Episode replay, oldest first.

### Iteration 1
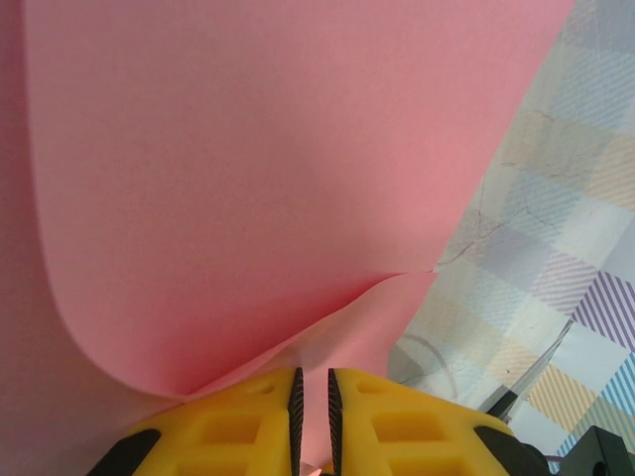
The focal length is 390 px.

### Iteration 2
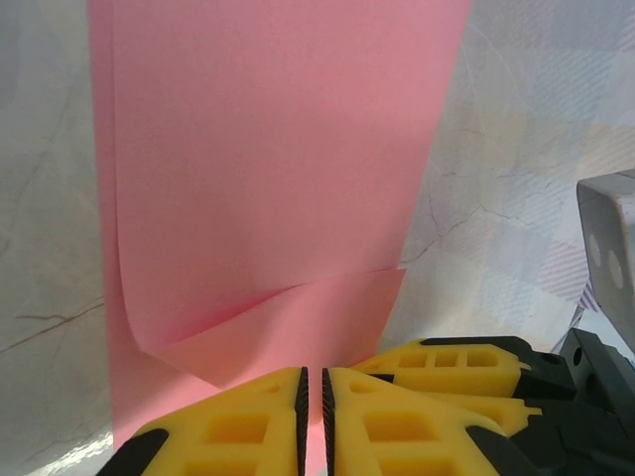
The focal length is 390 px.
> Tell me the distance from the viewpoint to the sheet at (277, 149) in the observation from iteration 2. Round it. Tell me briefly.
Somewhere near 9cm.
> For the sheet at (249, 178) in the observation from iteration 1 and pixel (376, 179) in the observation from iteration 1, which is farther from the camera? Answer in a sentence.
Pixel (376, 179) in the observation from iteration 1 is further.
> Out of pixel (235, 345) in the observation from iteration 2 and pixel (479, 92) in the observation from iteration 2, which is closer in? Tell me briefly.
Closer: pixel (235, 345) in the observation from iteration 2
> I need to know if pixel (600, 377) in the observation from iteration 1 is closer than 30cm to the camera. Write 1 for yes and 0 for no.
0
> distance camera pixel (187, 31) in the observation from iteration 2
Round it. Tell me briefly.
About 7cm from the camera.
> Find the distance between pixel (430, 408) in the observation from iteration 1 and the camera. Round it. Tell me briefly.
Approximately 7cm.
